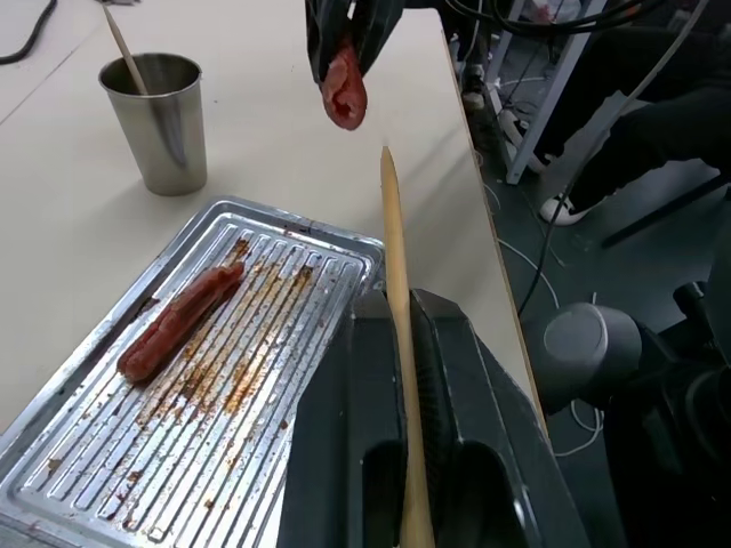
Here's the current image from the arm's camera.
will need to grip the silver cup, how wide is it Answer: Roughly 52 millimeters
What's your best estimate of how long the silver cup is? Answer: Roughly 96 millimeters
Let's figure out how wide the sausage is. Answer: Roughly 17 millimeters
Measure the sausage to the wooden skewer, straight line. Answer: Roughly 105 millimeters
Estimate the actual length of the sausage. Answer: Roughly 27 millimeters
